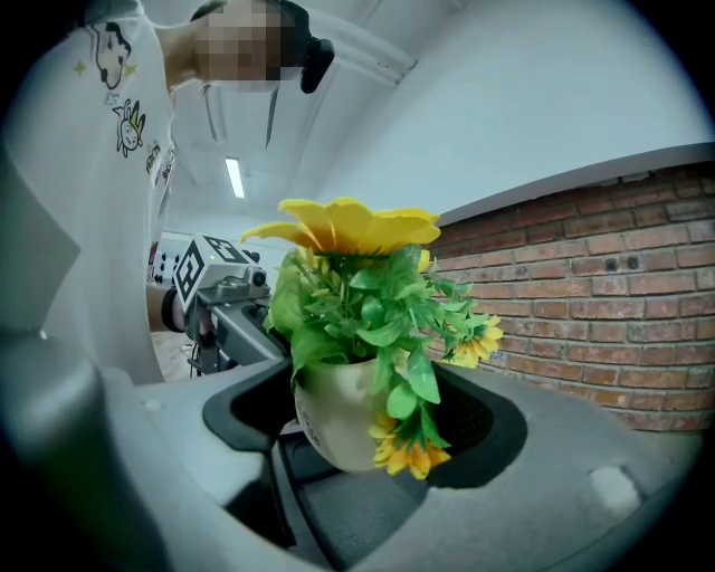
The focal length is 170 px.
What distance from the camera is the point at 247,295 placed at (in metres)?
0.172

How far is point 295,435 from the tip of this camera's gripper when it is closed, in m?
0.351

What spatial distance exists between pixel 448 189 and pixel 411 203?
0.196 m

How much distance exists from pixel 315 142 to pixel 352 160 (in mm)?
1019

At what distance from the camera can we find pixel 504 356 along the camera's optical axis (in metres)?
0.424

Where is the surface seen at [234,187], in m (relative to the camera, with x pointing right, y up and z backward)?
(-2.227, 1.706, -2.410)

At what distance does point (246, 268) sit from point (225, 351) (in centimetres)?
10.3

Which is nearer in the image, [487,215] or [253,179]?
[487,215]

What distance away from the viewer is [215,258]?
5.55 inches

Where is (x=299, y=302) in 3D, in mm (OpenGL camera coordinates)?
(-31, -11, -88)

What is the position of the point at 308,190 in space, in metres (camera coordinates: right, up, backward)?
(-0.963, 1.799, -3.028)

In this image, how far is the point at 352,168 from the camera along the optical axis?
1.406m

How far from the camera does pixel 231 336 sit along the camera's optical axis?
110 millimetres

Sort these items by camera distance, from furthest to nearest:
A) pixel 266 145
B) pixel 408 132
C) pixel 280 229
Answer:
pixel 266 145, pixel 408 132, pixel 280 229

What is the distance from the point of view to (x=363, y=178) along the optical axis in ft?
3.872

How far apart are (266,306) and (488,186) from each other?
2.111 ft

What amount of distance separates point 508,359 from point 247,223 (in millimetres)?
4475

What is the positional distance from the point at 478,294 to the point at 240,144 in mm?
3189

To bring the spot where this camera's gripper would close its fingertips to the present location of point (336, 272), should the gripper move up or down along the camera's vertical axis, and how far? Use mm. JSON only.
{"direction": "up", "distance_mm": 58}

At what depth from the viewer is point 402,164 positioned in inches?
30.85

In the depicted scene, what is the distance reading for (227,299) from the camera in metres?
0.141

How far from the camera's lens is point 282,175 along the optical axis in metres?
2.577

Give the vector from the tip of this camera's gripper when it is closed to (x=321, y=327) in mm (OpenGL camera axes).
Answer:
(-11, 30, 24)

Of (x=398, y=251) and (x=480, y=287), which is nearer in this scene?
(x=398, y=251)

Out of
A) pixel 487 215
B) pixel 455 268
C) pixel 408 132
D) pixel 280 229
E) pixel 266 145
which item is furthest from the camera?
pixel 266 145

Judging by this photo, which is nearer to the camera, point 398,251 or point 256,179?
point 398,251

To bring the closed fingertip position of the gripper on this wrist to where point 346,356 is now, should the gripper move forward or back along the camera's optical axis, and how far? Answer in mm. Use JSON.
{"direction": "back", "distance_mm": 28}
